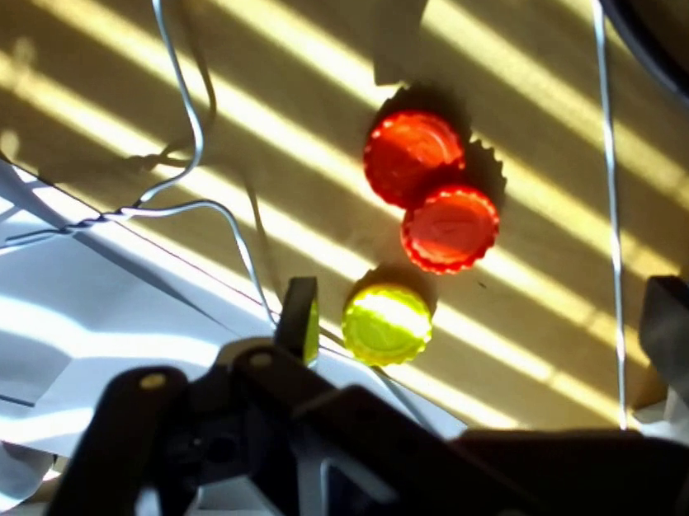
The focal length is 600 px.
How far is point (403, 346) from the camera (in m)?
0.210
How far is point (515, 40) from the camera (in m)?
0.178
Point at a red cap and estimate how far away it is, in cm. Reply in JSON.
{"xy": [449, 234], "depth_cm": 19.3}
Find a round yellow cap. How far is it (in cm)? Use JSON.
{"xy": [386, 325], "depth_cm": 20.7}
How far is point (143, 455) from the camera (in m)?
0.089
